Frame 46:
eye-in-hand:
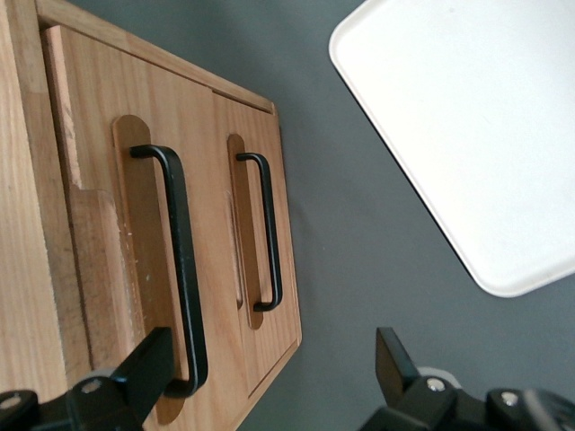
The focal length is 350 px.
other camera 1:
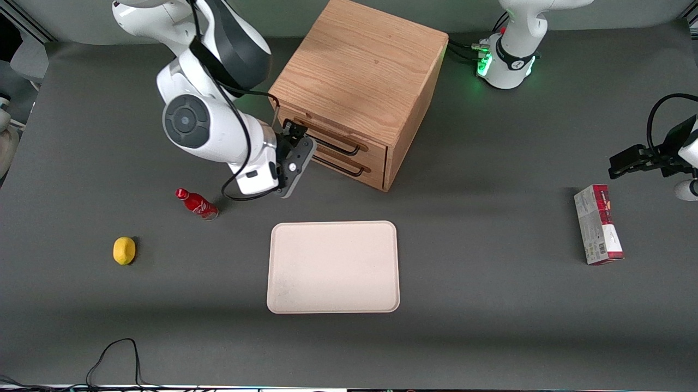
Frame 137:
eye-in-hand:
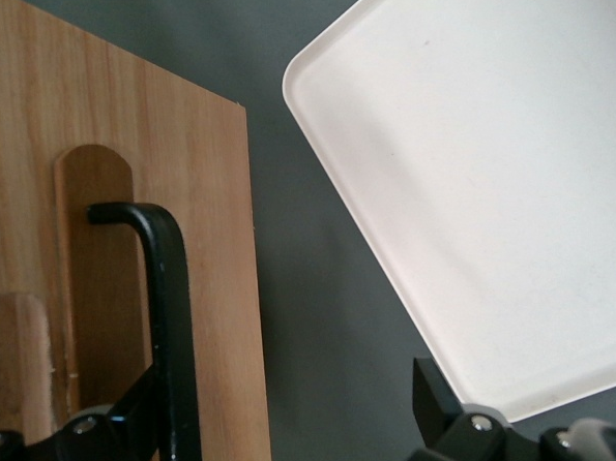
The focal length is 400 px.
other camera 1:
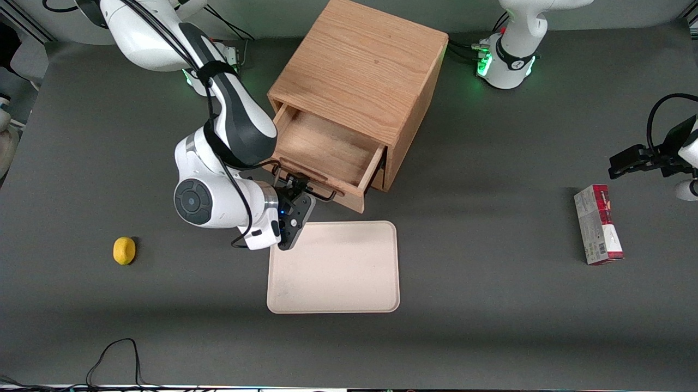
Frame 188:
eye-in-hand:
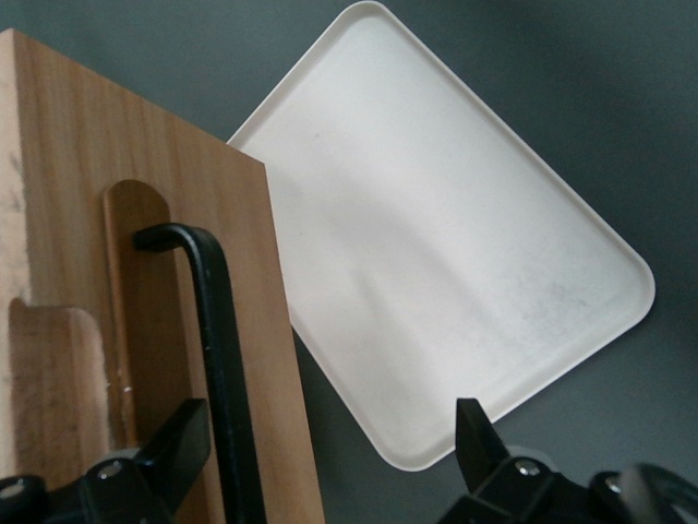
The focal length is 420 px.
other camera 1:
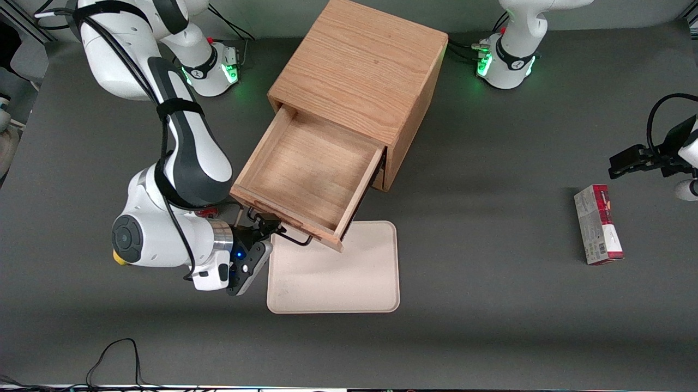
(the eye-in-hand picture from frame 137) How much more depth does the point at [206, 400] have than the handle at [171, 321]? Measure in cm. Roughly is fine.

6 cm

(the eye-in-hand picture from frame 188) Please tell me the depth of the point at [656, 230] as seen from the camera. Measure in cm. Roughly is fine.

31 cm

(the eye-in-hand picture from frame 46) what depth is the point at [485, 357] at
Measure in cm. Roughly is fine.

42 cm

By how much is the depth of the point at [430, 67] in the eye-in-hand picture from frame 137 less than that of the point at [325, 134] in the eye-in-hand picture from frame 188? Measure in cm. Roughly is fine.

8 cm

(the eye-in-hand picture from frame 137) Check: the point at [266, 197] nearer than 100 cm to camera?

yes

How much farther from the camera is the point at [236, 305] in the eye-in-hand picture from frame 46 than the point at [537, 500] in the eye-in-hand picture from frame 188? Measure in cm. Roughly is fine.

26 cm

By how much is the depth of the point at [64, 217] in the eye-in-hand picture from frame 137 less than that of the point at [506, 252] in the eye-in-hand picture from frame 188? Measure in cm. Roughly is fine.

22 cm

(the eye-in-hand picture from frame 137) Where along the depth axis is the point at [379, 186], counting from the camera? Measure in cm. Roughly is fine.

37 cm

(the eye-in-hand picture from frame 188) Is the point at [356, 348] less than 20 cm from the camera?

no

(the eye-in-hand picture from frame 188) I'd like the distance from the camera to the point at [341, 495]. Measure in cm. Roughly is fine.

40 cm

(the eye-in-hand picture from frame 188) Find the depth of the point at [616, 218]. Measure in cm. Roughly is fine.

32 cm

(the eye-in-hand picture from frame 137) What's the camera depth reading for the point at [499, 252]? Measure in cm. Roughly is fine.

33 cm

